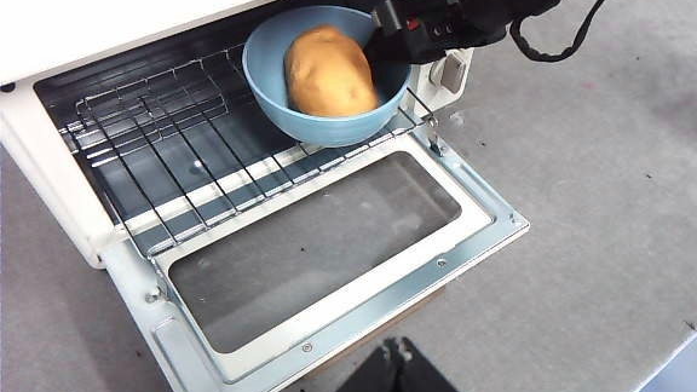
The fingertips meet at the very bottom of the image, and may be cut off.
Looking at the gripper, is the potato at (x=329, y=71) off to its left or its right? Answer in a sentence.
From the hand's current position, the potato at (x=329, y=71) is to the left.
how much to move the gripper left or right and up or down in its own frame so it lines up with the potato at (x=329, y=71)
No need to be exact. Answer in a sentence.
To center the potato at (x=329, y=71) on the tool axis, the gripper moves 0.05 m to the left and 0.05 m up.
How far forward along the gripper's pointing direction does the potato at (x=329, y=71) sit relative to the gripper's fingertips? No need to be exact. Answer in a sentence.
The forward offset of the potato at (x=329, y=71) from the gripper's fingertips along the gripper's pointing direction is 0.30 m.
